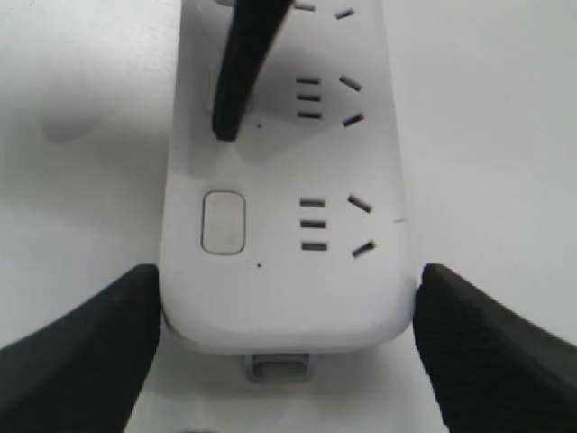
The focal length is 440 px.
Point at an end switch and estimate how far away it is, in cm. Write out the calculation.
Location: (223, 223)
Edge pixels: (223, 190), (223, 254)
Span in the image = 254 − 190 = 64 px
Physical span ≈ 1.7 cm
Depth = focal length × physical span ÷ span in the image = 440 × 1.7 ÷ 64 = 11.7 cm
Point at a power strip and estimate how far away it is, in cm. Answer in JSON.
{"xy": [280, 289], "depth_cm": 11.2}
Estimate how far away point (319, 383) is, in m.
0.136
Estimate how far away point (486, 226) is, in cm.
16.7
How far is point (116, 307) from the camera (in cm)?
9.1
